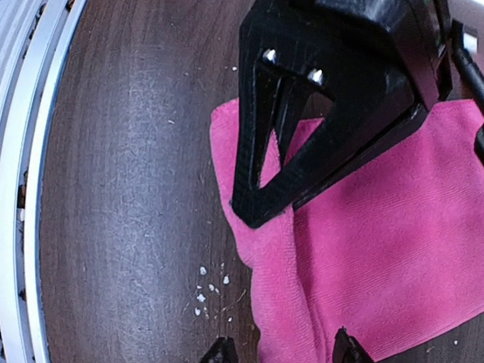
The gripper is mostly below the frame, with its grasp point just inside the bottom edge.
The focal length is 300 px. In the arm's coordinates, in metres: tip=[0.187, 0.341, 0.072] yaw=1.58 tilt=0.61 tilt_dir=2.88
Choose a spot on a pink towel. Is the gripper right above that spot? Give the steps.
Pink towel: at (412, 246)
Spot straight below the gripper: (280, 339)
Gap right in the picture ≈ 0.083 m
Gap up in the picture ≈ 0.033 m
Picture right, in the arm's axes = (cos(yaw), sin(yaw)) = (cos(1.58), sin(1.58)) = (-0.009, 1.000)
Picture up, in the arm's axes = (-sin(yaw), cos(yaw)) = (-1.000, -0.009)
Move = gap right · picture right + gap up · picture up = 0.083 · (-0.009, 1.000) + 0.033 · (-1.000, -0.009) = (-0.034, 0.083) m
Goal = tip + move = (0.187, 0.341) + (-0.034, 0.083) = (0.153, 0.424) m
Distance to move = √((-0.034)² + 0.083²) = 0.090 m
Lined up (within 0.02 m)? 0.090 ≥ 0.02, so no
